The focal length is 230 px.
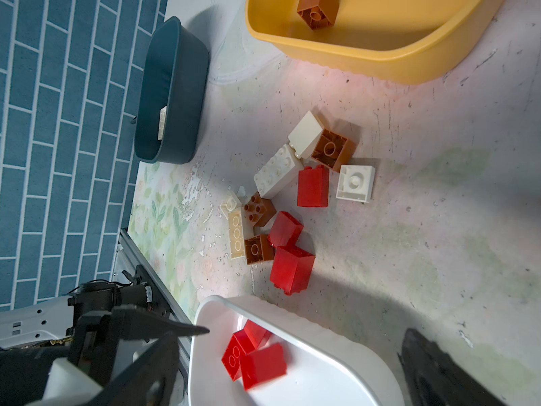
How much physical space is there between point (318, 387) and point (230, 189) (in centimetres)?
27.3

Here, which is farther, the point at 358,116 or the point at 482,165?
the point at 358,116

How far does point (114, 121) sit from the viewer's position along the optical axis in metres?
0.665

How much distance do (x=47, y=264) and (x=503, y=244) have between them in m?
0.934

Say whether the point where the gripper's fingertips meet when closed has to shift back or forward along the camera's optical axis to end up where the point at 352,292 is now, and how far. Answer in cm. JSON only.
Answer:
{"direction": "forward", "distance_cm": 12.8}

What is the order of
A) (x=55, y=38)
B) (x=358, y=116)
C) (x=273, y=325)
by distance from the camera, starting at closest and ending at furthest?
(x=273, y=325), (x=358, y=116), (x=55, y=38)

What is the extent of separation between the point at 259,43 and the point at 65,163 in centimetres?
58.9

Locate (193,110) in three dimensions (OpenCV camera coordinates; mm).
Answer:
(-142, -162, 442)

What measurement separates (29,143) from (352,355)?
0.782 metres

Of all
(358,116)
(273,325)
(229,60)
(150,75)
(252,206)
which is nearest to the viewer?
(273,325)

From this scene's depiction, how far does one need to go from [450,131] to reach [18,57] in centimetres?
80.0

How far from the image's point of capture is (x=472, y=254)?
16.2 centimetres

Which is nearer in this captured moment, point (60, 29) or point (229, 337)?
point (229, 337)

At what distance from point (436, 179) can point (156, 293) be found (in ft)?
1.812

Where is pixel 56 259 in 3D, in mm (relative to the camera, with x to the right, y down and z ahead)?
(-594, 148, 666)

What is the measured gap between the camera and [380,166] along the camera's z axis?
0.216 meters

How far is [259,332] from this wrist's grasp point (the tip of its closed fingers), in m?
0.207

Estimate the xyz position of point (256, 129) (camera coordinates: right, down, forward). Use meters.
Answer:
(-0.020, -0.102, 0.345)

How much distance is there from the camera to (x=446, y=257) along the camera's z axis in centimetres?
17.3

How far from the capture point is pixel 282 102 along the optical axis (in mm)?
315

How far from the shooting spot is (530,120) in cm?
14.9

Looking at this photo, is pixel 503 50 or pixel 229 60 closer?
pixel 503 50

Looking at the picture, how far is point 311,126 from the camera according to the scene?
0.849ft

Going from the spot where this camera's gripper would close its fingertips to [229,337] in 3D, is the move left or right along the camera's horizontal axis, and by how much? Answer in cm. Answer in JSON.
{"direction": "left", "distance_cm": 6.3}

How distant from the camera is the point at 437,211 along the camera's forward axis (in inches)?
7.09

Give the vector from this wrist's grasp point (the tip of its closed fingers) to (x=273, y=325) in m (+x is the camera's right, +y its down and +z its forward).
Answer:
(-0.003, 0.052, 0.113)

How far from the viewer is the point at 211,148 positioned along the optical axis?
1.398 ft
